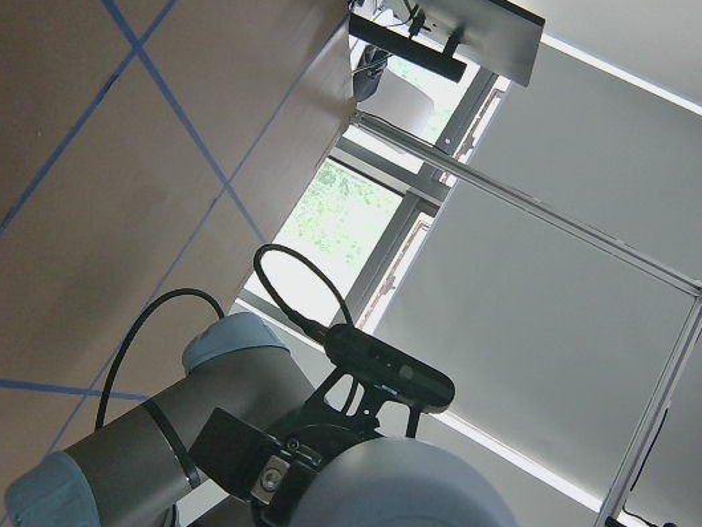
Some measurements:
* **range to point (20, 290):** 0.7 metres
* **range to point (489, 274):** 2.2 metres
* **range to point (243, 140):** 1.0 metres
* **range to point (615, 518):** 1.3 metres
